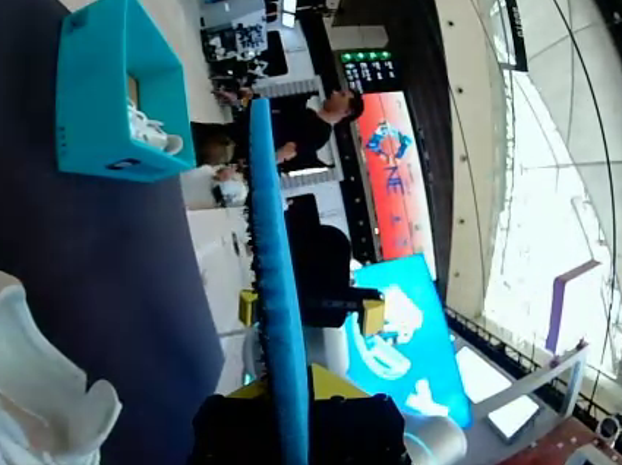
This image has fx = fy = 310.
- What depth does the camera see the surface at column 233, row 88 at?
- Around 22.3 feet
- is the camera less than 40 feet away from the surface at column 436, row 130
Return a boolean.
- True
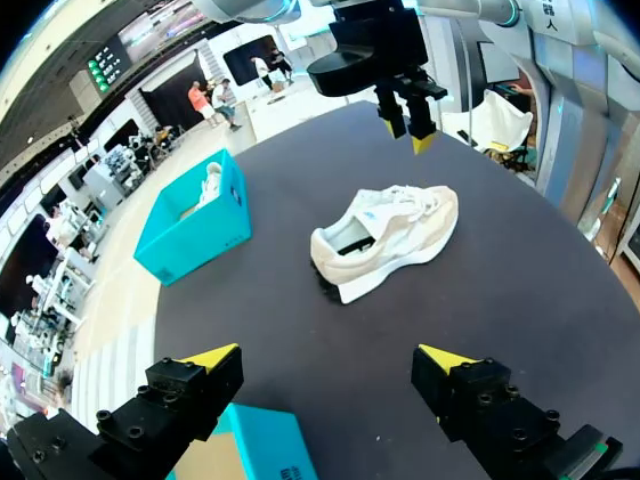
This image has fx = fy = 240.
- What depth does the camera see the shoe @ column 387, row 235 at?
- Around 1.1 feet
- is the camera less than 3 feet away from the surface at column 447, row 119
Return a boolean.
- False
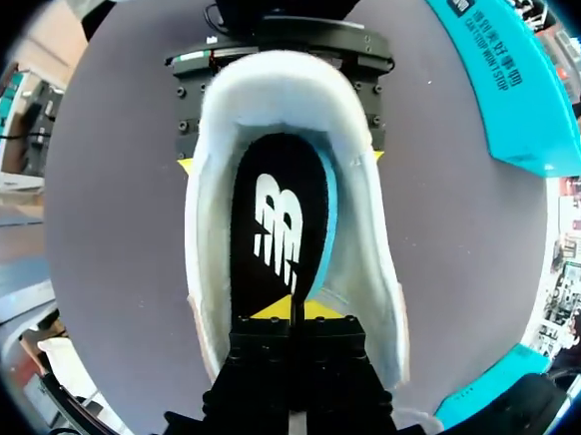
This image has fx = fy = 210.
- What depth does the camera see the surface at column 149, row 322 at?
- Around 0.5 feet
- is the camera less than 0.1 feet away from the surface at column 382, row 57
Return a boolean.
- False
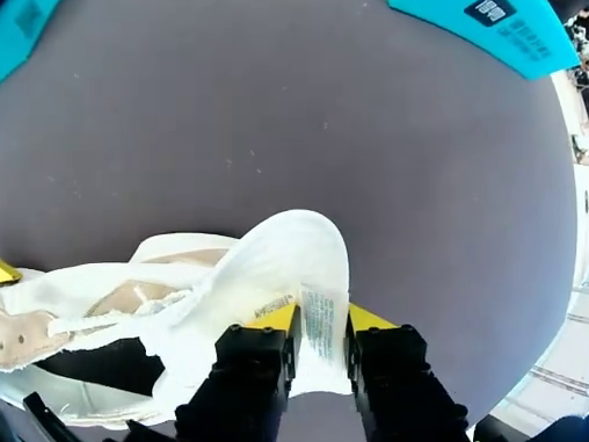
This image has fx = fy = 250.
- What depth does the camera see the surface at column 218, row 313 at?
- Around 0.4 feet
- is the camera less than 0.39 feet away from the surface at column 353, row 327
Return a boolean.
- True
